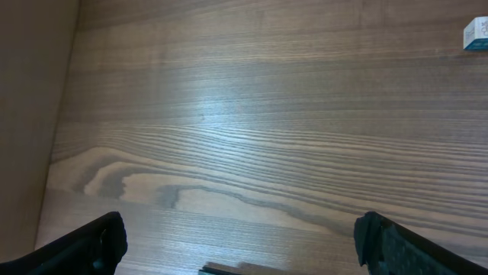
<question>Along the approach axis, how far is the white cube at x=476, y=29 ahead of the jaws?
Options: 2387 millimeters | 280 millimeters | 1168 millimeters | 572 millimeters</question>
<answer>280 millimeters</answer>
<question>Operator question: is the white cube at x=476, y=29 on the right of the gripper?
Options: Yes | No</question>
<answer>Yes</answer>
